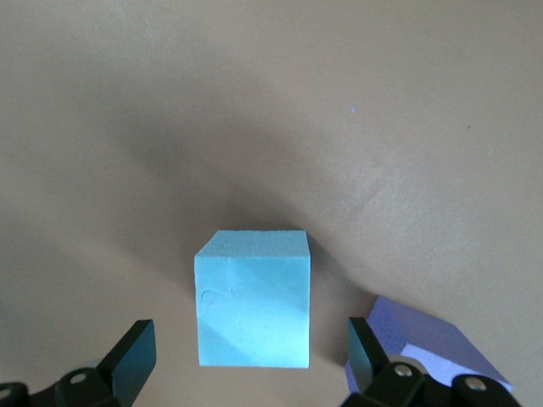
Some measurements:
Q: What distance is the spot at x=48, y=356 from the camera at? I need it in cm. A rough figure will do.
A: 24 cm
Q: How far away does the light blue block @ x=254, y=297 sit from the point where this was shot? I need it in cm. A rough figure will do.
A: 17 cm
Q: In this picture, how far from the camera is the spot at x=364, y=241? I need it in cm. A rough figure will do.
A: 22 cm
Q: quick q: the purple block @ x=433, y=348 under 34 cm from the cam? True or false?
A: true
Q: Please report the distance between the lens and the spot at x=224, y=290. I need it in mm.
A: 171 mm
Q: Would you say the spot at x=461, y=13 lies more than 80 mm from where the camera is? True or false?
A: true
